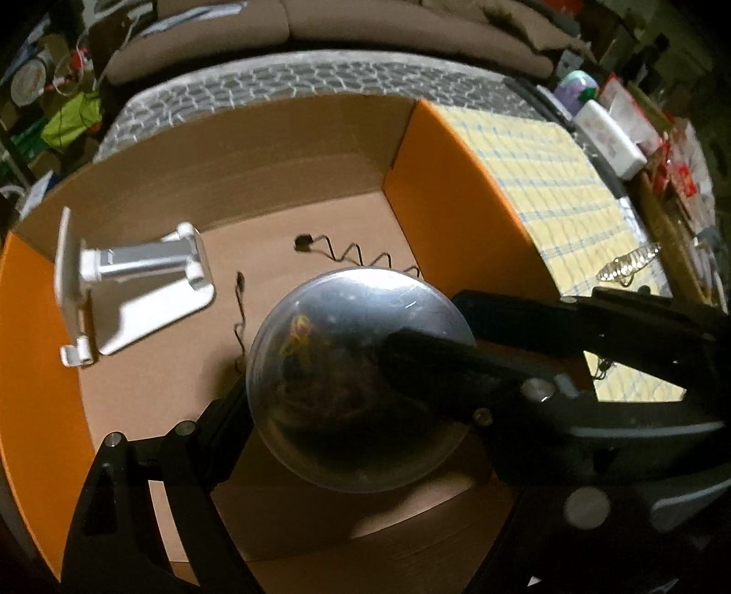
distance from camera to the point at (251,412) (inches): 3.2
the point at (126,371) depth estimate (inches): 5.4
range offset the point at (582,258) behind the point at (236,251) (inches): 2.7
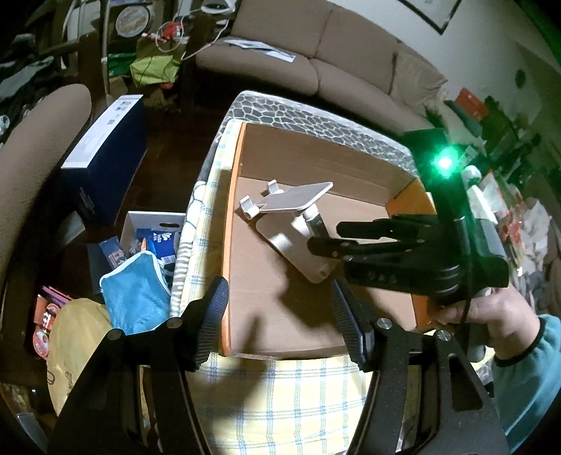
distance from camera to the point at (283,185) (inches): 12.7
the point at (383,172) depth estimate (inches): 12.5
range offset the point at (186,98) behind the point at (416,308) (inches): 26.2
